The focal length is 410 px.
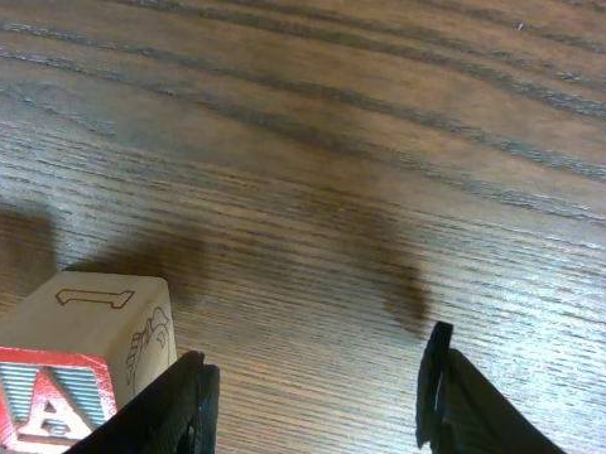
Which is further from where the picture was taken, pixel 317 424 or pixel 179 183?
pixel 317 424

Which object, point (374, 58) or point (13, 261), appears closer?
point (374, 58)

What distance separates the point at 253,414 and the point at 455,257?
0.07m

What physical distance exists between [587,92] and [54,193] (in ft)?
0.39

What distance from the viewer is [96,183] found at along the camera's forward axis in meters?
0.10

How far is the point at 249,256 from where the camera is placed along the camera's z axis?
0.10 m

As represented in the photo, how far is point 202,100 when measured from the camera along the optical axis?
3.40 inches

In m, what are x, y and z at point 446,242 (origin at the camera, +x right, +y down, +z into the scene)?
(0.033, 0.004, 0.094)

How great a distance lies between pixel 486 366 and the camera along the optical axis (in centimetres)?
10.7

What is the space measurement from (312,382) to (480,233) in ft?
0.20

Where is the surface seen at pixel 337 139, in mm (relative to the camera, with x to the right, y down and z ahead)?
(7, -19, 87)

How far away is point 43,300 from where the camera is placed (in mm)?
95

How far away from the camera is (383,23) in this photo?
7.8 cm

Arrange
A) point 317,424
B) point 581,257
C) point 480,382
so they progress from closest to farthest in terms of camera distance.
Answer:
point 480,382 < point 581,257 < point 317,424

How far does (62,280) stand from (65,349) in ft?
0.09

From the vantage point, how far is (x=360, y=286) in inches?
3.96

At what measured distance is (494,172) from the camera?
0.09 metres

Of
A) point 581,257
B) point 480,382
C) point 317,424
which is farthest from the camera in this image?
point 317,424

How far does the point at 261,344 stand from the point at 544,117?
0.09 metres

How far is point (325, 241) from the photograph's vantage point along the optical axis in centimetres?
9.7

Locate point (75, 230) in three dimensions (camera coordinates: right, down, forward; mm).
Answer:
(-57, 1, 101)

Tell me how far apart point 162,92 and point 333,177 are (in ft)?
0.14

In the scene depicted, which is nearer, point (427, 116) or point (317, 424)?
point (427, 116)
